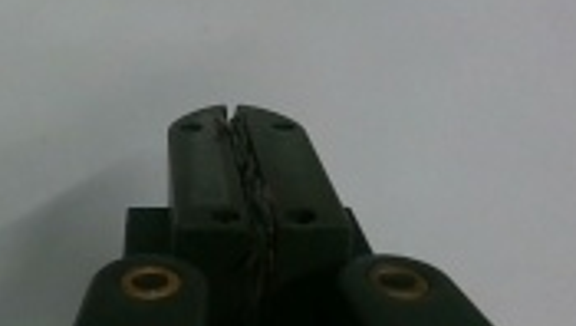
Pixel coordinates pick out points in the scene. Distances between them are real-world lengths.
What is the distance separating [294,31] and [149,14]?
0.032m

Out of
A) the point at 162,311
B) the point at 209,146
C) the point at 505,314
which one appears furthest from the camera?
the point at 505,314

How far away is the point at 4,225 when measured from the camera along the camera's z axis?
0.391 feet

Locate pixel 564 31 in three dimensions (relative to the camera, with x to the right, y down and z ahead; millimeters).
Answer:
(64, -31, 181)

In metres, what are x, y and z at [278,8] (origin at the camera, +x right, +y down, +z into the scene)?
(-0.003, -0.034, 0.160)

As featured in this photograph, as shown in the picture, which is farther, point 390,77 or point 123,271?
point 390,77

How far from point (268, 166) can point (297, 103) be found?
6.2 centimetres

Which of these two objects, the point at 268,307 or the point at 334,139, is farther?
the point at 334,139

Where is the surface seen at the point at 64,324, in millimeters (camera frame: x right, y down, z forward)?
(-37, 27, 114)

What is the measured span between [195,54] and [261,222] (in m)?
0.075

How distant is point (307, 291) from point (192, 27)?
3.39 inches

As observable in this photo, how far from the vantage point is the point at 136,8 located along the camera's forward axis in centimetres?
14.9

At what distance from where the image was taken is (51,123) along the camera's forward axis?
0.131 meters

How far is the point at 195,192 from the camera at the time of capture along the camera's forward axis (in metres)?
0.083

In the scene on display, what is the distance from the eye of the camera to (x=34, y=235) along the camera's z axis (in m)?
0.120

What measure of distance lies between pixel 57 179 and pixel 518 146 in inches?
3.75

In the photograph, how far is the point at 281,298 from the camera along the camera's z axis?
0.079m

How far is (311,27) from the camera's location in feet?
0.525

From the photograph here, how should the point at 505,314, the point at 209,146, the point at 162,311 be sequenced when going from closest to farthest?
the point at 162,311
the point at 209,146
the point at 505,314

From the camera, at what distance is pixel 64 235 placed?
121 millimetres

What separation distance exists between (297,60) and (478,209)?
0.154 ft

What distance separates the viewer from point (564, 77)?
17.3cm
